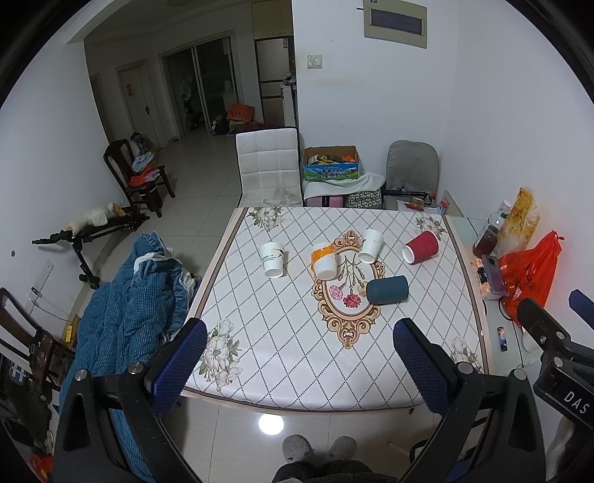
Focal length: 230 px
**Question:** ok so the surface at [346, 405] and the orange-and-white cup located at [324, 260], which one is further away from the camera in this shot
Answer in a sentence.
**Answer:** The orange-and-white cup located at [324, 260] is farther.

**Question:** Let me know the depth of the red cup located at [421, 247]. Tell me briefly.
**Answer:** 641 mm, roughly.

**Question:** Now find how far the blue quilt located at [126, 308] is from the red cup located at [421, 247]. Tell me briefly.
**Answer:** Roughly 1303 mm in a straight line.

**Question:** Tell which is farther away: the patterned table located at [282, 334] or the white cup located at [370, 241]. Answer in a sentence.
**Answer:** The white cup lies farther out.

**Question:** What distance is there between the orange-and-white cup located at [324, 260] and the dark teal cup located at [387, 290]? Tell me briefly.
**Answer:** Close to 192 mm.

**Question:** What is the distance between the white chair located at [269, 171] and the patterned table located at [282, 334], measured point to point? Tell me briefly.
**Answer:** Close to 1157 mm.

